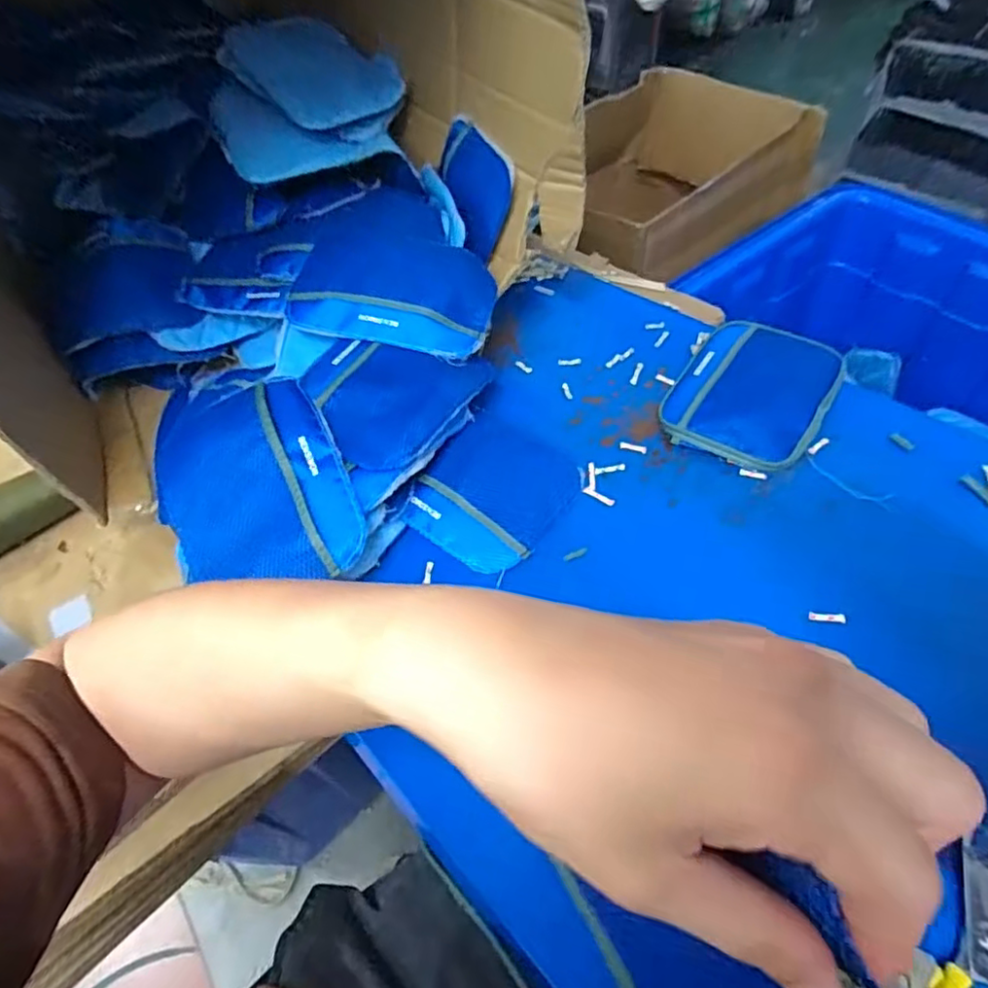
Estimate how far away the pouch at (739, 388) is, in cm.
60.7
